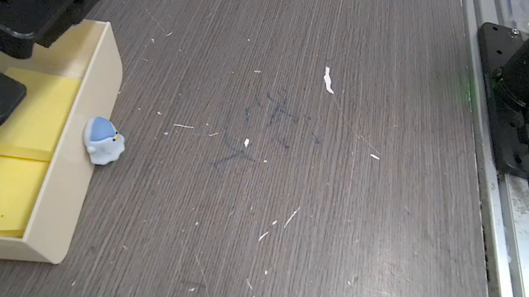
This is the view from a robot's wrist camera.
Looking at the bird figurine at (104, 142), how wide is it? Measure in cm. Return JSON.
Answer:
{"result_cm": 2.5}
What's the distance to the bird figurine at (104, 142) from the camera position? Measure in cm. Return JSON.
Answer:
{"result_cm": 23.6}
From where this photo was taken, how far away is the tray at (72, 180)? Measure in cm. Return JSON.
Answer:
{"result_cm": 22.2}
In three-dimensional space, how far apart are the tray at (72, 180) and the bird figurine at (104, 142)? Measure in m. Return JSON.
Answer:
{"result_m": 0.032}
